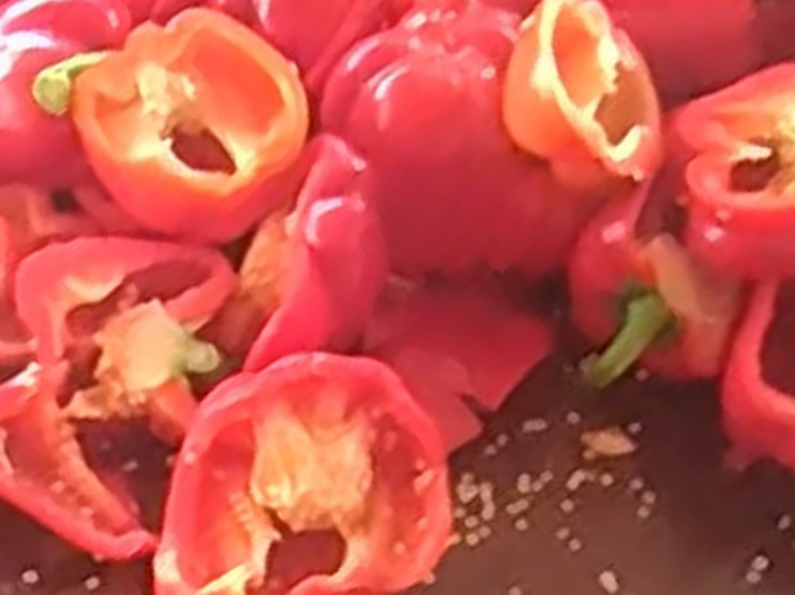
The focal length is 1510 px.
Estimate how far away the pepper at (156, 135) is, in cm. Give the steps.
Edges: (128, 34), (265, 215)
Real span ≈ 8.9 cm
Span in pixels = √((265 − 128)² + (215 − 34)²) = 227 px
Depth = focal length × real span / span in pixels = 1510 × 8.9 / 227 = 59.2 cm
